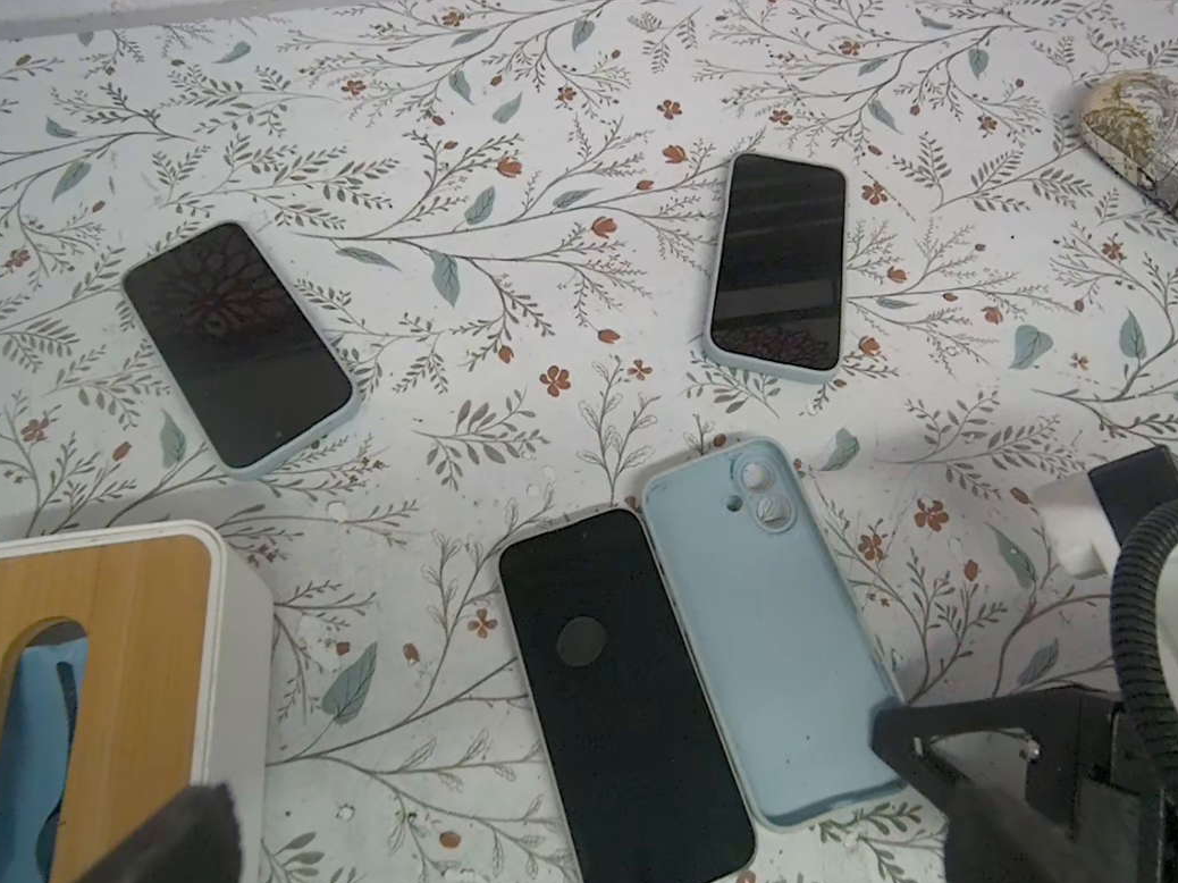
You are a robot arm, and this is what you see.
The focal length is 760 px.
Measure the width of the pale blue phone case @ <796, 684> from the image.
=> about 7.7 centimetres
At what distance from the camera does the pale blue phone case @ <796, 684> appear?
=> about 32.9 centimetres
